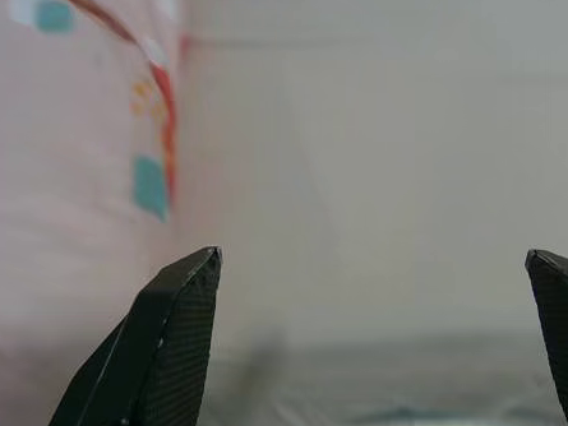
**Question:** How far is the point at column 64, row 44 from where the picture was taken, in meters?
**Answer:** about 0.312m

**Question:** Tell me the distance between the camera and the point at column 369, row 267. Answer in meters.
**Answer:** about 0.347m

**Question:** In this picture, how far from the camera is the point at column 176, row 276, in meters?
**Answer:** about 0.097m

**Question:** So how far away from us is the point at column 49, row 52 in this picture, in meters?
**Answer:** about 0.306m

**Question:** Which one is more in the foreground, the point at column 18, row 385 or the point at column 319, row 285?
**Answer:** the point at column 18, row 385

**Question:** What depth does the camera see the point at column 82, row 258 at, in meters?
**Answer:** about 0.255m

**Question:** The point at column 319, row 285 from the point at column 369, row 267, distance, in meters?
**Answer:** about 0.036m

